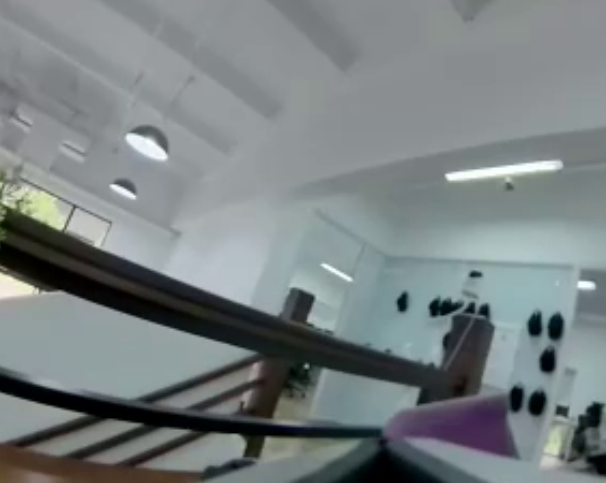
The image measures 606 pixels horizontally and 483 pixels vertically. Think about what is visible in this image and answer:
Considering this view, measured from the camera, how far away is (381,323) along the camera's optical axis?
4.299 metres

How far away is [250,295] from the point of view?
3608mm

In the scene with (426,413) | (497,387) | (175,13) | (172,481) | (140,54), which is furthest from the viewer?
(140,54)

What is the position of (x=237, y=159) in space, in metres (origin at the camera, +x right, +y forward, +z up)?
(-1.067, 5.329, 1.317)

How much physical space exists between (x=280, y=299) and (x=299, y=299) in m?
1.244

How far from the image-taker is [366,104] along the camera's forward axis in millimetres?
3013

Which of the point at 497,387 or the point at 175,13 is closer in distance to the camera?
the point at 497,387

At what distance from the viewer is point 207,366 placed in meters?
2.141

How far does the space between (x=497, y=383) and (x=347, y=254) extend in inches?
105.34

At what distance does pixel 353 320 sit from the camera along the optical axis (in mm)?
4412

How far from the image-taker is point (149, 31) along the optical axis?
3914 mm

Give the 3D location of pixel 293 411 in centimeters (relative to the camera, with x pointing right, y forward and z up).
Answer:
(-17.7, 369.4, -206.8)

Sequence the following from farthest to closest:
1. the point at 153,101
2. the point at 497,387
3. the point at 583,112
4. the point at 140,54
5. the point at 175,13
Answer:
the point at 153,101 → the point at 140,54 → the point at 175,13 → the point at 497,387 → the point at 583,112

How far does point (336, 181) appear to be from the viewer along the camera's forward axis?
2.862 metres

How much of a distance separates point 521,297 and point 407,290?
1.577 metres

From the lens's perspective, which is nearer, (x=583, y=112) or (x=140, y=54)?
(x=583, y=112)

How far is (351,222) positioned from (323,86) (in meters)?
1.846

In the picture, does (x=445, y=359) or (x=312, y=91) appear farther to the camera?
(x=312, y=91)

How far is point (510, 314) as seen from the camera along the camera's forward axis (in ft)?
9.792

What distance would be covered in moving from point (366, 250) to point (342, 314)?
103.2 cm

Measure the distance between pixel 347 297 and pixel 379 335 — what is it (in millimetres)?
703

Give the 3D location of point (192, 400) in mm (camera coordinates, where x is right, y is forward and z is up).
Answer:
(-766, 2003, -1024)

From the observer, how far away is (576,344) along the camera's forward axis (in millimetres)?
3151
